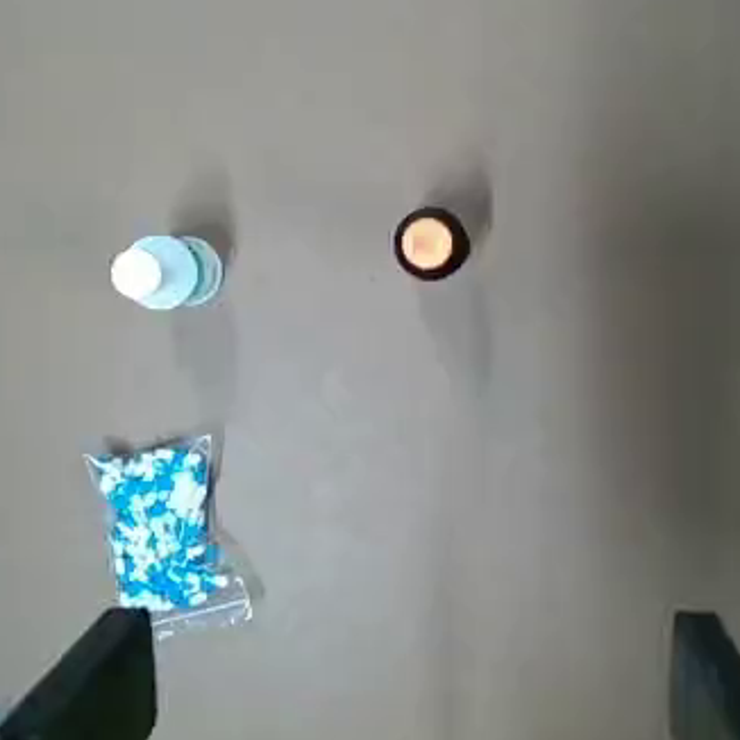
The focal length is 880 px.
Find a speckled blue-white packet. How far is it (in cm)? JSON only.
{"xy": [171, 566], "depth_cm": 62.3}
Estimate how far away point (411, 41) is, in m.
0.592
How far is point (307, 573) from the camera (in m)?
0.628
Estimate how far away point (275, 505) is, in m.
0.624
